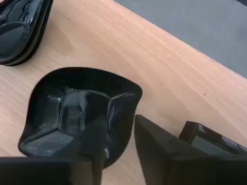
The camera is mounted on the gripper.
**Question:** Give the horizontal offset in the image from the fingertips to the rounded black mini plate near column 73, row 116. [m]
**Answer:** 0.038 to the left

**Question:** Would the rounded black mini plate near column 73, row 116 remain out ahead of the end effector after it moves 0.07 m forward? Answer yes or no.
**Answer:** No.

